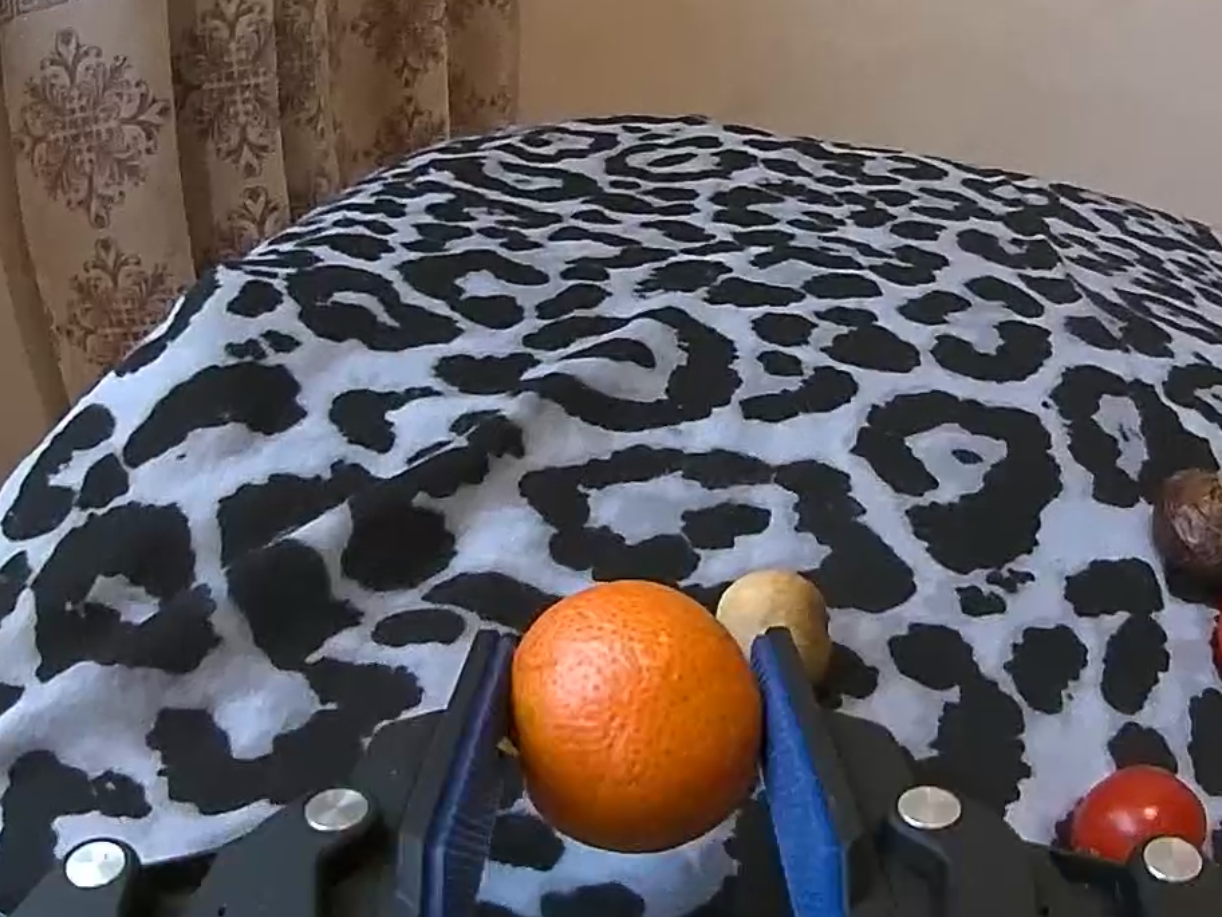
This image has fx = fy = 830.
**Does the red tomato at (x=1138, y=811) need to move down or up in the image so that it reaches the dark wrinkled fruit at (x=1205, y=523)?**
Up.

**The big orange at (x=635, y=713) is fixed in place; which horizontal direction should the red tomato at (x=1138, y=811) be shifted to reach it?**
Left.

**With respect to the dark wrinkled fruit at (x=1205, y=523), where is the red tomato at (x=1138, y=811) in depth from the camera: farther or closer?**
Closer.

